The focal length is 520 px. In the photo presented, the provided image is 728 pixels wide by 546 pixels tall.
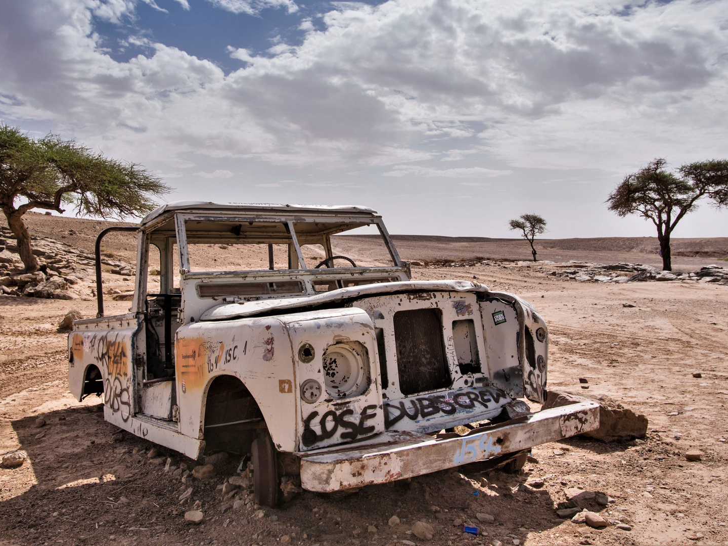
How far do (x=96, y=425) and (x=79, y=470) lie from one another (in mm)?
1272

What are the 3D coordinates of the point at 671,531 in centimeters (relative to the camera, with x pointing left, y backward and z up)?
(-169, -295, -143)

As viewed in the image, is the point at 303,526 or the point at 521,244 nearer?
the point at 303,526

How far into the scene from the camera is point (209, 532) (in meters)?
2.98

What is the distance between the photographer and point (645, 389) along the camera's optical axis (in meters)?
5.95

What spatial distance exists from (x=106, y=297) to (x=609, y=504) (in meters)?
15.2

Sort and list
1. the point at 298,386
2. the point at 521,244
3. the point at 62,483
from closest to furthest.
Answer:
the point at 298,386
the point at 62,483
the point at 521,244

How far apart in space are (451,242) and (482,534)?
67461mm

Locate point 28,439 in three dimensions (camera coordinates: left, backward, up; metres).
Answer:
(3.13, -4.79, -1.55)

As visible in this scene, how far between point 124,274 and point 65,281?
9.43 ft

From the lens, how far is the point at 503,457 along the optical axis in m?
3.61

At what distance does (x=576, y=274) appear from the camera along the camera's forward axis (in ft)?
74.8

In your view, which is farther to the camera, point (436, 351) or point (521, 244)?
point (521, 244)

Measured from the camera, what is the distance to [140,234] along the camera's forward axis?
4704mm

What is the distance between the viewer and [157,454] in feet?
14.1

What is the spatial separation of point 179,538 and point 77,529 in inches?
27.5

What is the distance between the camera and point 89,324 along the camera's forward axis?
16.9ft

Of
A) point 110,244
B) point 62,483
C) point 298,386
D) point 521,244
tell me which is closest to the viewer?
point 298,386

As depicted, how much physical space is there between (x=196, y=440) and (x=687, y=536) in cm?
283

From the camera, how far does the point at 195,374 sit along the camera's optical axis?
322 cm

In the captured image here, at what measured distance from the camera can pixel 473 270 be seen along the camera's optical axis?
2472 cm

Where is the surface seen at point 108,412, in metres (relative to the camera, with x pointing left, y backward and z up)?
(2.31, -4.69, -1.27)

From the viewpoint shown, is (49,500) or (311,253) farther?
(311,253)
